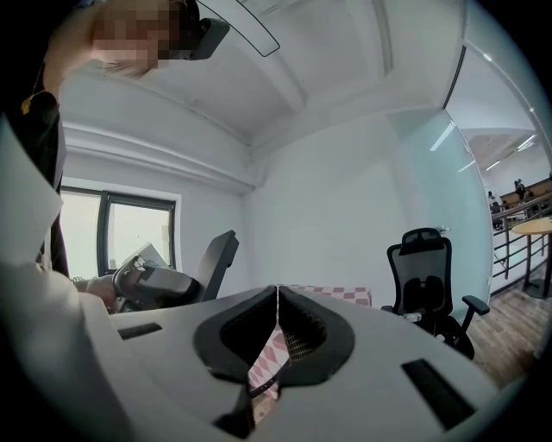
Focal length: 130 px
### Checking: how far is the point at x=154, y=230 from my camera right now?
a) 2.7 feet
b) 7.0 feet
c) 4.3 feet
d) 1.6 feet
c

### Depth-wise, the point at x=166, y=191 or the point at x=235, y=179: which comes first?
a) the point at x=235, y=179
b) the point at x=166, y=191
b

### Tell me if the point at x=289, y=179 is nearer to the camera than 10 feet.
a) No
b) Yes
b

### Estimate depth: the point at x=251, y=194.
a) 3.6 feet
b) 13.7 feet
c) 7.1 feet
c

### Does the gap between the lens and the point at x=241, y=143 exceed 20 feet?
a) Yes
b) No
b

### Next, the distance between the point at x=241, y=143 and the point at x=299, y=262.
a) 7.9 feet
b) 13.3 feet
a

### Estimate the distance that separates the point at x=154, y=230 and the point at x=166, y=191.
a) 3.6 feet
b) 1.8 feet
c) 2.5 feet
d) 5.1 feet
b

